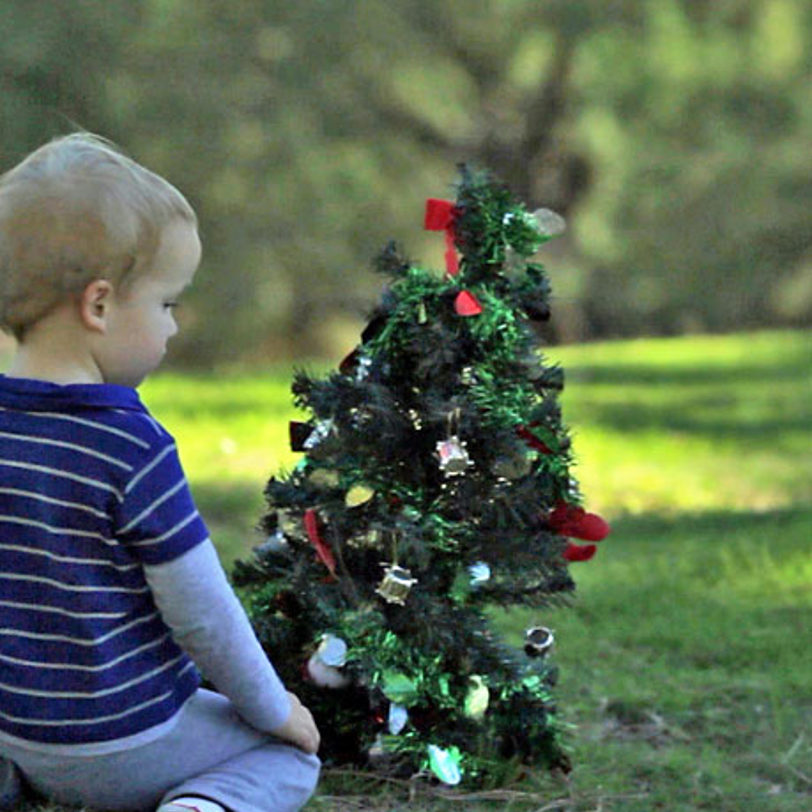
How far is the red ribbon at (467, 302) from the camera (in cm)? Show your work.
Opposite edges: (454, 306), (481, 306)
Actual size ~ 6.0 cm
Size in the image = 481 - 454 = 27 px
Focal length ~ 3700 px
Depth = focal length * actual size / size in the image = 3700 * 6.0 / 27 = 822.2 cm
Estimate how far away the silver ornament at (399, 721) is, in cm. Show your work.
Opposite edges: (397, 704), (394, 735)
Actual size ~ 6.9 cm
Size in the image = sqrt((397 - 394)**2 + (735 - 704)**2) = 31 px
Depth = focal length * actual size / size in the image = 3700 * 6.9 / 31 = 823.5 cm
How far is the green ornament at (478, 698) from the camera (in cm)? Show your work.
Opposite edges: (481, 678), (469, 717)
Actual size ~ 9.1 cm
Size in the image = sqrt((481 - 469)**2 + (717 - 678)**2) = 41 px
Depth = focal length * actual size / size in the image = 3700 * 9.1 / 41 = 821.2 cm
